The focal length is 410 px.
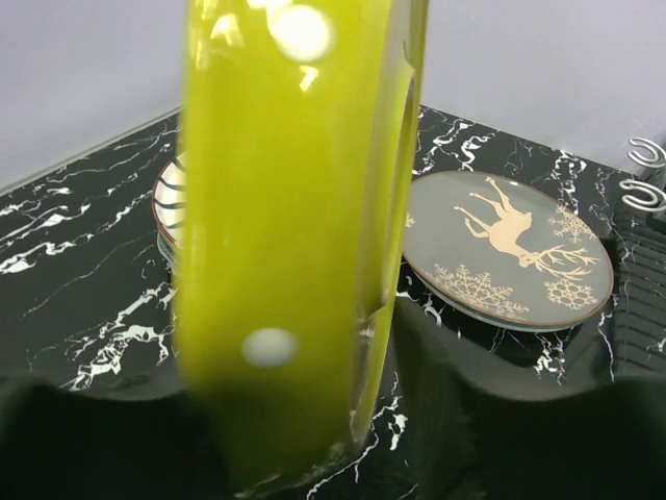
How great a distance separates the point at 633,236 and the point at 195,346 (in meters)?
0.545

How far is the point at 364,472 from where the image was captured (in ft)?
0.849

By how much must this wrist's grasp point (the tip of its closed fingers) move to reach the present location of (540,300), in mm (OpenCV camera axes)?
(179, 21, 204)

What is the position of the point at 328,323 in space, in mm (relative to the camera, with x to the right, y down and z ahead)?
(-1, 11, 65)

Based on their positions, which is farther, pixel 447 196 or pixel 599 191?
pixel 599 191

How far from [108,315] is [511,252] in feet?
1.200

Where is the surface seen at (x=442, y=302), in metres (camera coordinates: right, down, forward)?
(0.095, 0.043, 0.366)

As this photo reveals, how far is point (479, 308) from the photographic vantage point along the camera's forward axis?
1.076ft

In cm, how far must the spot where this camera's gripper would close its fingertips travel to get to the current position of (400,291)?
23.1

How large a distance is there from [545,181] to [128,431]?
1.922 feet

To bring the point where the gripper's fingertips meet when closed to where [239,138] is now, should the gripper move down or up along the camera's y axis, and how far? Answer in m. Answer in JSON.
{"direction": "up", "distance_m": 0.036}

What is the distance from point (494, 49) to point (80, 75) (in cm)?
55.8

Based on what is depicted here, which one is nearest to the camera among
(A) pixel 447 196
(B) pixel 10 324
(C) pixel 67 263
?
(B) pixel 10 324

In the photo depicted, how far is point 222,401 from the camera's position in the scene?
0.068 m

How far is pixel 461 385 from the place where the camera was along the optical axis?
70 millimetres

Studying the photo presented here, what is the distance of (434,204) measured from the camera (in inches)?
17.02

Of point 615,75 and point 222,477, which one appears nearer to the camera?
point 222,477

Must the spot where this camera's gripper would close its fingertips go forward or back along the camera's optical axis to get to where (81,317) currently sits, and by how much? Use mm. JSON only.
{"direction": "forward", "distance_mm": 170}

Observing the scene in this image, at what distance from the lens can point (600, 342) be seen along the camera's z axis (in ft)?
1.156

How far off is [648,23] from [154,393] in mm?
641

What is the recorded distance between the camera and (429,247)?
386 millimetres

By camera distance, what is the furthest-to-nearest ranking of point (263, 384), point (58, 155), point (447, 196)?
point (58, 155), point (447, 196), point (263, 384)

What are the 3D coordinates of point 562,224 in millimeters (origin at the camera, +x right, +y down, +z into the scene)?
(238, -32, 427)

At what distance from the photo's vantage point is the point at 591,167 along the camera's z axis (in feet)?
1.890

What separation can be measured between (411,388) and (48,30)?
0.589 m

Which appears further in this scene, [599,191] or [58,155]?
[599,191]

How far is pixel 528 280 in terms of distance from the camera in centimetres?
37.2
